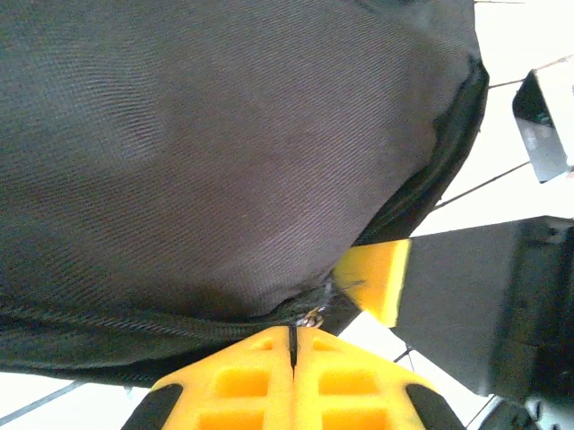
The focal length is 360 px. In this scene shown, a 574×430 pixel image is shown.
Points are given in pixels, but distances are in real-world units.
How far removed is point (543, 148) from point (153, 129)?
15.6cm

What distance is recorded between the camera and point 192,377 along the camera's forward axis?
0.220ft

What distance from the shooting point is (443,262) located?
0.399 ft

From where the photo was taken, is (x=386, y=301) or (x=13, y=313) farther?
(x=386, y=301)

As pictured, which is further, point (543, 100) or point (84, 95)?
point (543, 100)

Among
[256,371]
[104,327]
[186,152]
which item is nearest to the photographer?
[256,371]

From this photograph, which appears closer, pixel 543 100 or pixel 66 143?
pixel 66 143

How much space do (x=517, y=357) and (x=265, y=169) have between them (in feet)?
0.34

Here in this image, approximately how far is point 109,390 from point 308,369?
15.9 cm

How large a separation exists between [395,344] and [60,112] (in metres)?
0.28

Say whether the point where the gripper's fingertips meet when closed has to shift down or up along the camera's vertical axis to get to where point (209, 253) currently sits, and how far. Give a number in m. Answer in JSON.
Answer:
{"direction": "up", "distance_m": 0.022}

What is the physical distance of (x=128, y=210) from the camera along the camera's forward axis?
0.355ft

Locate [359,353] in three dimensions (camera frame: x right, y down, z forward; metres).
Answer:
(0.016, 0.030, 0.077)

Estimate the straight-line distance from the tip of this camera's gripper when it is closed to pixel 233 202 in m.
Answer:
0.05

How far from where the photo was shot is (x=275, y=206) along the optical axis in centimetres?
12.6

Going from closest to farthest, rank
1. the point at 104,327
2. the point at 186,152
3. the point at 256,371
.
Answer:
1. the point at 256,371
2. the point at 104,327
3. the point at 186,152

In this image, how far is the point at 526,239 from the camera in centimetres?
11.5

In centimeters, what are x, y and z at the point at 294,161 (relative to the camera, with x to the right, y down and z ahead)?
(0.4, -2.1, 13.4)

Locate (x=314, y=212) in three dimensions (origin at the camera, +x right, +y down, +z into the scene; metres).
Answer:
(0.011, -0.002, 0.132)

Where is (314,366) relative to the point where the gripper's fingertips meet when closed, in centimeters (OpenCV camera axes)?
(0.4, -0.4, -2.3)

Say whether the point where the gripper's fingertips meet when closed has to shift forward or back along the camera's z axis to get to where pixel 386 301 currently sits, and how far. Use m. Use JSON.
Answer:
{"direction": "forward", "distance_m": 0.035}

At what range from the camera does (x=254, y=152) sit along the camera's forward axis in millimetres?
130

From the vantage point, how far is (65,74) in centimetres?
10.8

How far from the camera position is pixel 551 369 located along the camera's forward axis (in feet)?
0.36

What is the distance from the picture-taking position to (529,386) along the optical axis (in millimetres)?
112

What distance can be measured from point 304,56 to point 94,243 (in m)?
0.11

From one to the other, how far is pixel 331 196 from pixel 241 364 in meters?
0.08
